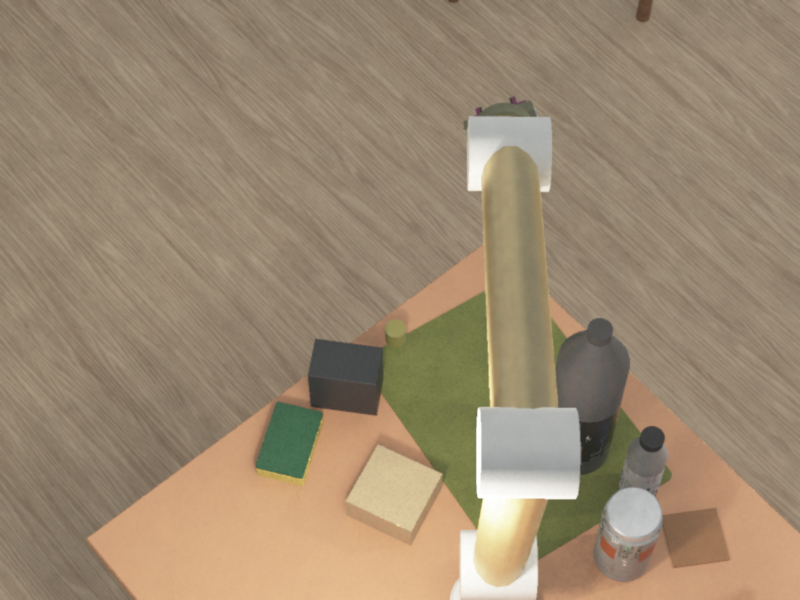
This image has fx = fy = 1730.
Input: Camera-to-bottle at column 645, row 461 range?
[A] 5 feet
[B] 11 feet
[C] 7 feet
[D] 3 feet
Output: C
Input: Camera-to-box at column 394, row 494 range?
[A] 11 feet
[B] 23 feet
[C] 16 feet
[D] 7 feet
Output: D
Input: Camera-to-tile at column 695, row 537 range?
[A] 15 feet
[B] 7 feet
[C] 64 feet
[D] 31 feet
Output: B
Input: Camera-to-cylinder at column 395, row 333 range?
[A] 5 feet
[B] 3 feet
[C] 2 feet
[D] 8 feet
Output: D
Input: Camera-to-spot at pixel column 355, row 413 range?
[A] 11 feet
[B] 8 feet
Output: B
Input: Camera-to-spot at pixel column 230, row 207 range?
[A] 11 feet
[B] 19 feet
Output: A
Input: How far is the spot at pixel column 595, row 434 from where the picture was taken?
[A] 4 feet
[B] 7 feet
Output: B
